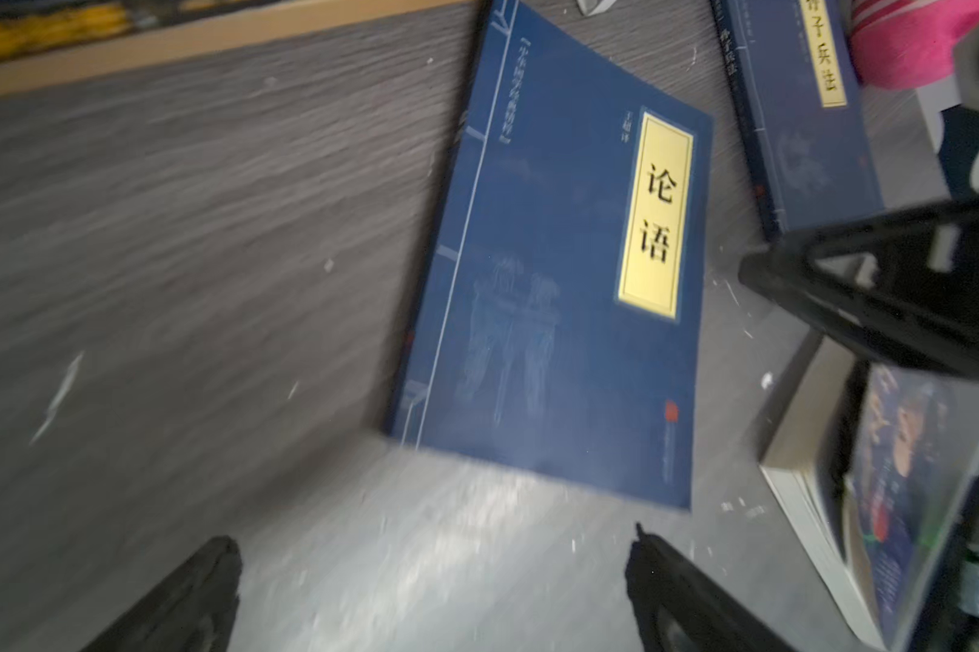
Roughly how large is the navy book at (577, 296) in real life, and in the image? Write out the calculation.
Physical size ≈ 18.7 cm
Edge pixels: (536, 472), (629, 74)
Apparent size = sqrt((629 - 536)^2 + (472 - 74)^2) = 409 px
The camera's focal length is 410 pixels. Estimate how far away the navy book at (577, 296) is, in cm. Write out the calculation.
Depth = focal length * physical size / apparent size = 410 * 18.7 / 409 = 18.7 cm
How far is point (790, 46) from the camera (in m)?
0.276
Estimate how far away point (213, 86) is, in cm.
13.4
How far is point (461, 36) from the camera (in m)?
0.181
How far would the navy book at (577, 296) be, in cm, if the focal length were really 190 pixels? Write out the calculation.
Depth = focal length * physical size / apparent size = 190 * 18.7 / 409 = 8.7 cm
